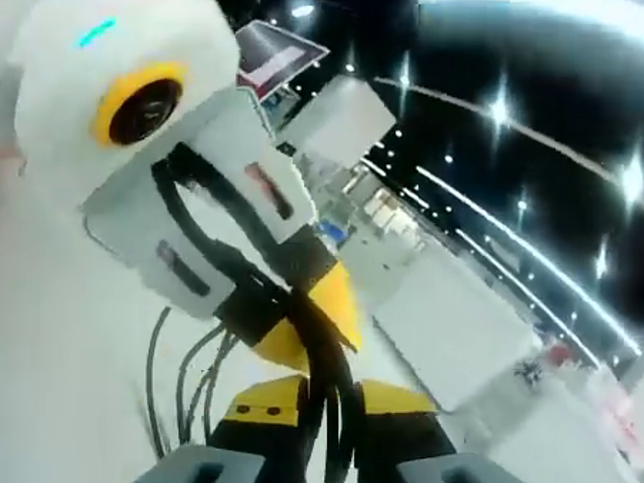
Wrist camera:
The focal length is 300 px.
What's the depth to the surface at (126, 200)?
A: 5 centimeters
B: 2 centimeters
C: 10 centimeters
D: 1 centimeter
C

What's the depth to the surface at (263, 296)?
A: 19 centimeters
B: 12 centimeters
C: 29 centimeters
B

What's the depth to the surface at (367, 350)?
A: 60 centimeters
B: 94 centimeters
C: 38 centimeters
A

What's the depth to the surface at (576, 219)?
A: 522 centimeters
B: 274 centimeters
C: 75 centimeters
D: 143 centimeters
B

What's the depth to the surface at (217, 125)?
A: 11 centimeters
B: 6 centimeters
A

